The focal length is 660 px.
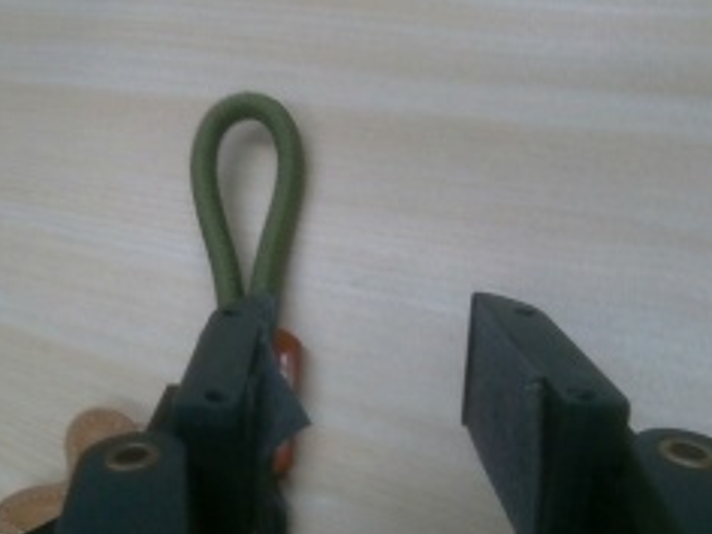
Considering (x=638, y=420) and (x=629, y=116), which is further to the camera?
(x=629, y=116)

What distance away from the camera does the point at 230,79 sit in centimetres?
19.2

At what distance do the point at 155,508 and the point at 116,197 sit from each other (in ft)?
0.470

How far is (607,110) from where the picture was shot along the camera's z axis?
0.159m

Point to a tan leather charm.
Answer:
(52, 490)

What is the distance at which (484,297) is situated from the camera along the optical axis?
0.105 m

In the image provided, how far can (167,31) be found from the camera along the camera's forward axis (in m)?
0.206

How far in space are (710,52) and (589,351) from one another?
0.252 feet

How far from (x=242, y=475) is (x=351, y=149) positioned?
0.115 meters

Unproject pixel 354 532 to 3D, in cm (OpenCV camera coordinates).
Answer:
(0.0, 5.6, 13.7)

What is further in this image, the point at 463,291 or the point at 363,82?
the point at 363,82

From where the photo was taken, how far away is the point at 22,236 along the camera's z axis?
190 millimetres

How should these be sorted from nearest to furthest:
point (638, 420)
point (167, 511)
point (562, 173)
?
point (167, 511), point (638, 420), point (562, 173)

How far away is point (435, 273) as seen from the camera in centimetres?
15.4

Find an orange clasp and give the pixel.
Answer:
(288, 360)

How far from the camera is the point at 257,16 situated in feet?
0.650

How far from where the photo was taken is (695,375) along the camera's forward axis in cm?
13.3

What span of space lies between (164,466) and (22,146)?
17.3 centimetres

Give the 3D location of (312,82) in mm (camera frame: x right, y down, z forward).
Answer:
(-12, -51, 184)
